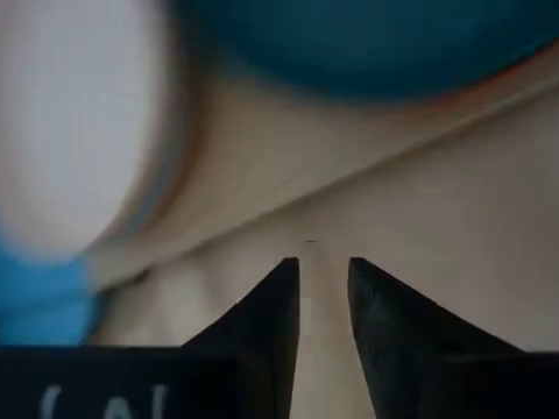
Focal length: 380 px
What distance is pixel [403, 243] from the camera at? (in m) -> 0.195 m
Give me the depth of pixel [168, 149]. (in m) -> 0.196 m
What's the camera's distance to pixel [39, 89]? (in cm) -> 24.2 cm
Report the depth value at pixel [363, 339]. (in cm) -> 8.9 cm
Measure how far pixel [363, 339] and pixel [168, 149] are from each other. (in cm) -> 14.5 cm
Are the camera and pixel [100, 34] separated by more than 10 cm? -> yes
